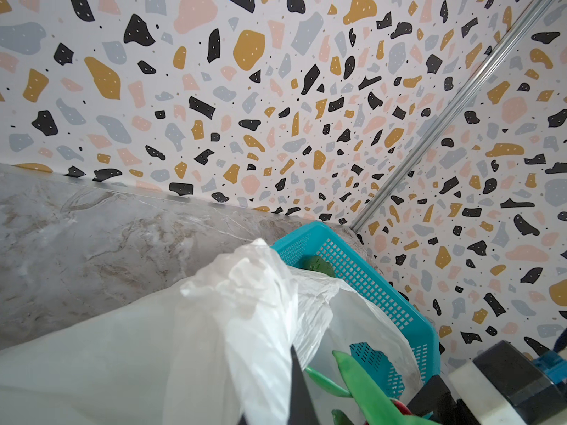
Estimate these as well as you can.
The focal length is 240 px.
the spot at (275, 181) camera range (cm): 69
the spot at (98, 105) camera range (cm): 43
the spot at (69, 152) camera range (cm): 45
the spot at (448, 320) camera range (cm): 69
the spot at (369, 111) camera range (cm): 65
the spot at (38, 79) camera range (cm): 38
